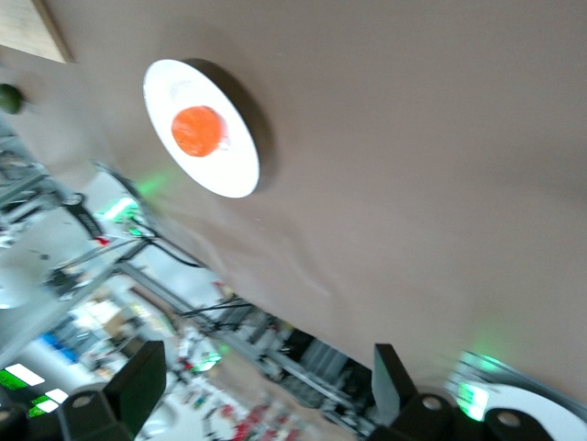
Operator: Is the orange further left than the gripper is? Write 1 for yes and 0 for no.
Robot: 1
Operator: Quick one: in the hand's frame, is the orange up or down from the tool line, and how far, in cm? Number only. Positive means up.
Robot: 15.1
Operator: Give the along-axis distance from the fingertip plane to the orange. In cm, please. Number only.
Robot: 34.9
